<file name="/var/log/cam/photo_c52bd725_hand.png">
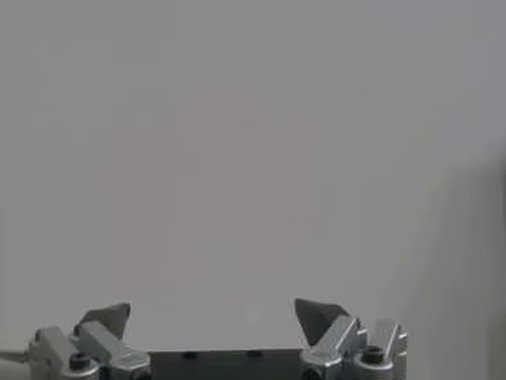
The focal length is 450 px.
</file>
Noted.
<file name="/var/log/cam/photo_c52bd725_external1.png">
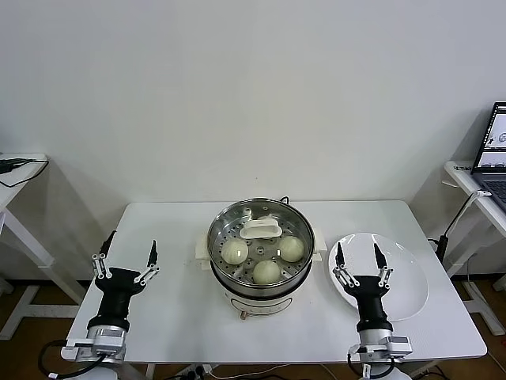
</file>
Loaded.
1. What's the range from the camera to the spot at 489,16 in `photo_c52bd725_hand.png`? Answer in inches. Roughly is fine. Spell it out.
Twenty-nine inches
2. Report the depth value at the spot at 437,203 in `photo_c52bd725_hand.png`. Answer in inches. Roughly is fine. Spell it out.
Twenty-eight inches
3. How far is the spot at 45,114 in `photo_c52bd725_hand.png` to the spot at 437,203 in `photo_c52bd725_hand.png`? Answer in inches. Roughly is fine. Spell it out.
Twenty-three inches
